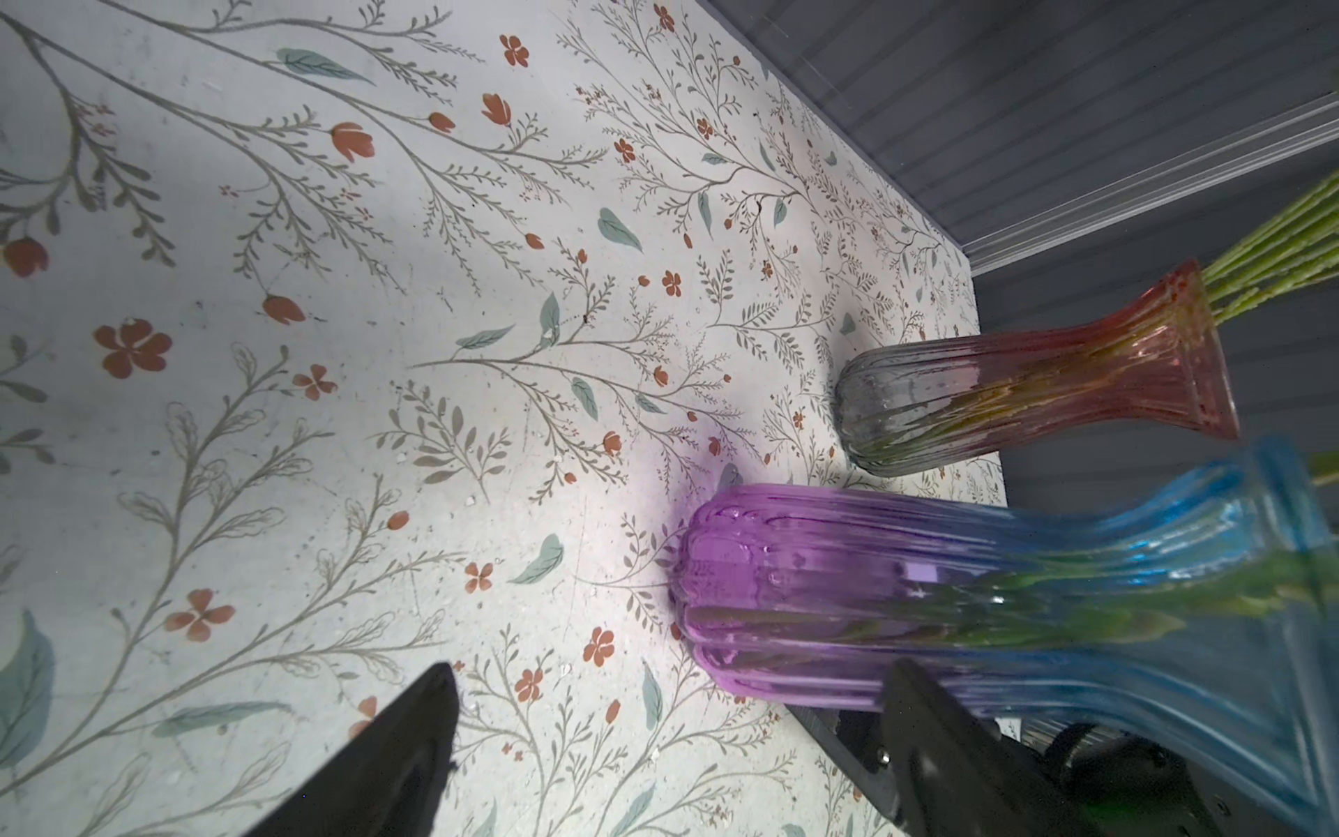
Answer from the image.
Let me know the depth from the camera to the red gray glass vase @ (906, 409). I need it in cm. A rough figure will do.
35
